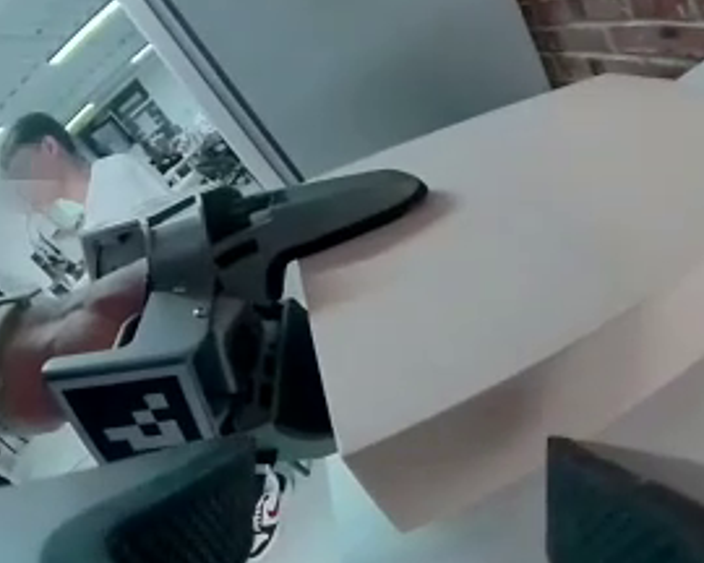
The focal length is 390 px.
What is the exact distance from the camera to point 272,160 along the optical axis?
2.086ft

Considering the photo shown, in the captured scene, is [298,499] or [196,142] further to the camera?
[196,142]

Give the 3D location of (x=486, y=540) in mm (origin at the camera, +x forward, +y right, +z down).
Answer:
(172, 64, 131)

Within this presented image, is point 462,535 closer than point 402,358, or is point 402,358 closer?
point 402,358

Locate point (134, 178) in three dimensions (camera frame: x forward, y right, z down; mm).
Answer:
(1011, -607, -275)

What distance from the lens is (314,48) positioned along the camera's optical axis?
0.554m

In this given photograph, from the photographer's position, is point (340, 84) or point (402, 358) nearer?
point (402, 358)

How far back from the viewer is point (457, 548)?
178mm

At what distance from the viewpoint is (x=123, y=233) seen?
0.186 meters

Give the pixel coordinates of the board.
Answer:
[606, 243]

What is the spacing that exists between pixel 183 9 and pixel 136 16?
7.1cm

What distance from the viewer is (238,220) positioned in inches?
7.50

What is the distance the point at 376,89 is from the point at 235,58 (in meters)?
0.229

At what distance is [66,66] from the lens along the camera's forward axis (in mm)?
3376

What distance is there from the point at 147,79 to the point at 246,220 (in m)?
5.673

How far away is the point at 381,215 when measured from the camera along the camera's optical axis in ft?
0.617

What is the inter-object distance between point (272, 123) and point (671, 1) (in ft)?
2.011

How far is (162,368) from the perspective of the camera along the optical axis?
12.5 cm
